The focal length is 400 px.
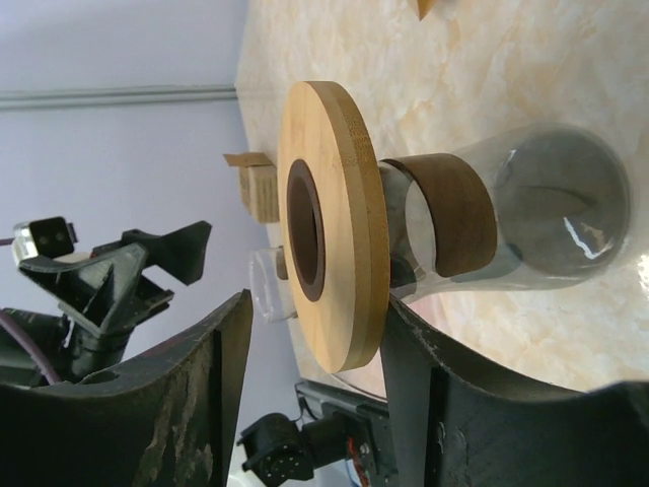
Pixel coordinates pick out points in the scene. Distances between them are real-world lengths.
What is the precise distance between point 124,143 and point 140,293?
0.644m

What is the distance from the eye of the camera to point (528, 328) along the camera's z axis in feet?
0.825

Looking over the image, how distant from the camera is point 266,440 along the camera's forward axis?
53.4 cm

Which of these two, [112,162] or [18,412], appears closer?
[18,412]

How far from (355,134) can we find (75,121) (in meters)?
0.996

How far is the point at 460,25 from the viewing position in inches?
10.27

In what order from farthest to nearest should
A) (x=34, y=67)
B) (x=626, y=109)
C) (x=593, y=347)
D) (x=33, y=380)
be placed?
(x=34, y=67)
(x=33, y=380)
(x=593, y=347)
(x=626, y=109)

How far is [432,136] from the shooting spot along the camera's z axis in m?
0.308

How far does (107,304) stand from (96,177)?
2.182 ft

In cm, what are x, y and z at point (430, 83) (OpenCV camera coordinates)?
(8.0, -12.3, 29.9)

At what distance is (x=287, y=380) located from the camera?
2.951 feet

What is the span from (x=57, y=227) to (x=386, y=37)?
14.67 inches

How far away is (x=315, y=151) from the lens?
137 mm

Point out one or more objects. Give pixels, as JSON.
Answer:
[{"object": "round wooden ring", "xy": [335, 223]}]

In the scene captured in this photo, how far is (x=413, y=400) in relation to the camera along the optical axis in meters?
0.096

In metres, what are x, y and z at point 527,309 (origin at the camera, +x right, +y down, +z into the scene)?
(0.129, 0.040, 0.250)

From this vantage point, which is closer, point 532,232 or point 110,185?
point 532,232

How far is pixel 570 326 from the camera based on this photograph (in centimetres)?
22.3
